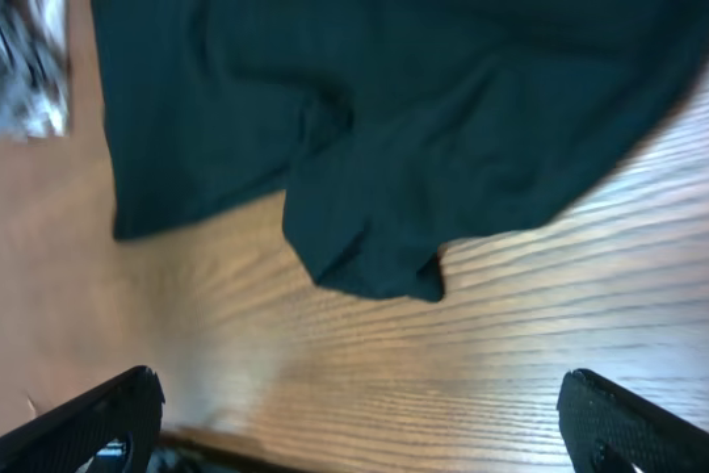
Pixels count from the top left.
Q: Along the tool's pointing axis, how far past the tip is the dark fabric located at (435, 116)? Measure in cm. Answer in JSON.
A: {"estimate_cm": 19.4}
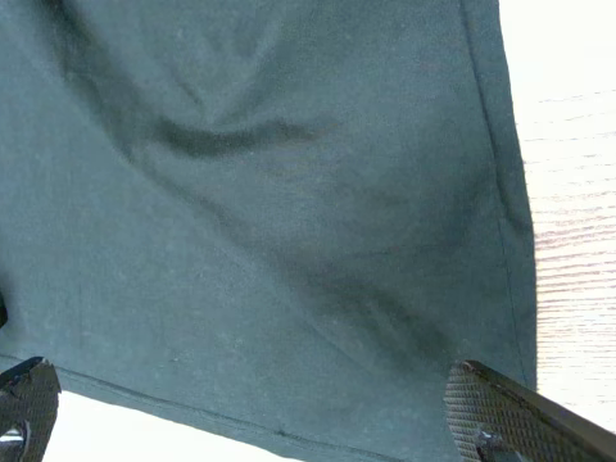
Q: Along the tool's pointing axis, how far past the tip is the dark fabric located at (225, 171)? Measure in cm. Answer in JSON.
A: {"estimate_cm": 17.8}
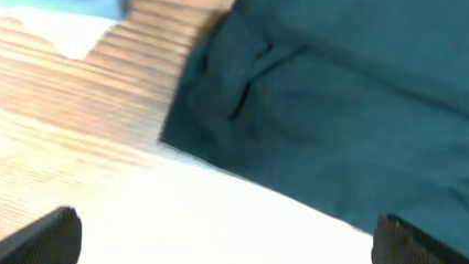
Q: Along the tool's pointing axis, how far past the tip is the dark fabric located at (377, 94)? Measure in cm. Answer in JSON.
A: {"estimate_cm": 13.6}
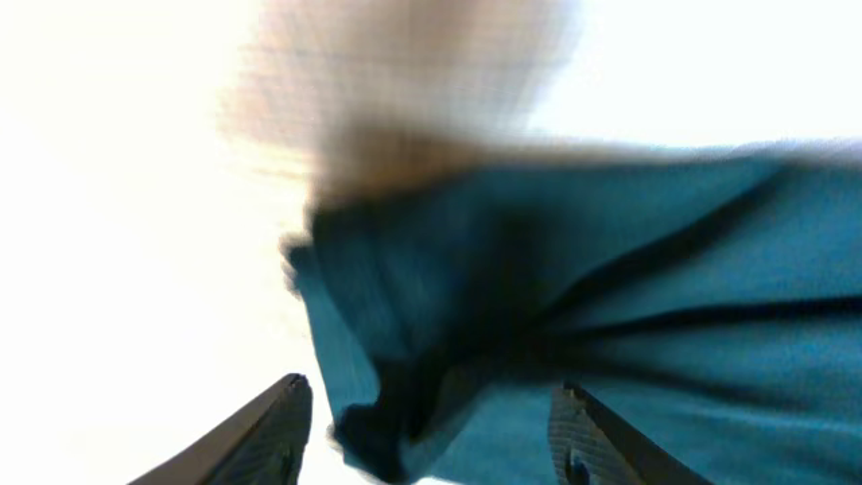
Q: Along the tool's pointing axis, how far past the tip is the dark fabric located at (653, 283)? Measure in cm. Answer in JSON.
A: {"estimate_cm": 6.0}
